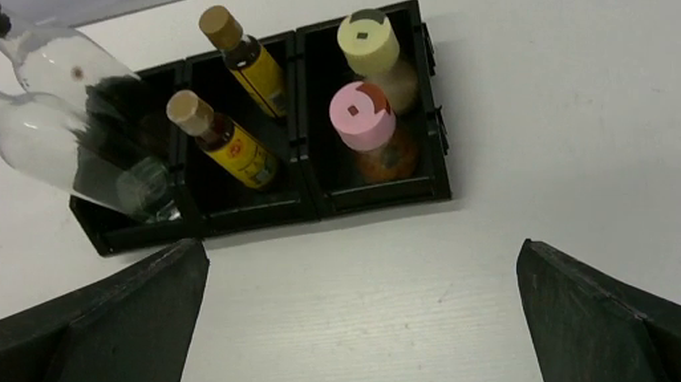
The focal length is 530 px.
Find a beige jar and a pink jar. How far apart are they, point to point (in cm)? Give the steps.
Beige jar: at (369, 40), depth ≈ 43.5 cm
Pink jar: at (363, 108), depth ≈ 41.4 cm
Offset in the image plane ≈ 5.9 cm
Depth offset = 43.5 − 41.4 = 2.1 cm
Distance = √(offset in the image plane² + depth offset²) = √(5.9² + 2.1²) = 6.3 cm
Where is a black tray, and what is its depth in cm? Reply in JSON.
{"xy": [324, 208], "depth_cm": 47.5}
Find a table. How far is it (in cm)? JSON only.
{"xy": [402, 325], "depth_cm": 45.0}
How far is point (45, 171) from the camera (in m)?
0.407
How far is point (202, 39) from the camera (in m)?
0.644
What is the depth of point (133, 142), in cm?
48.1
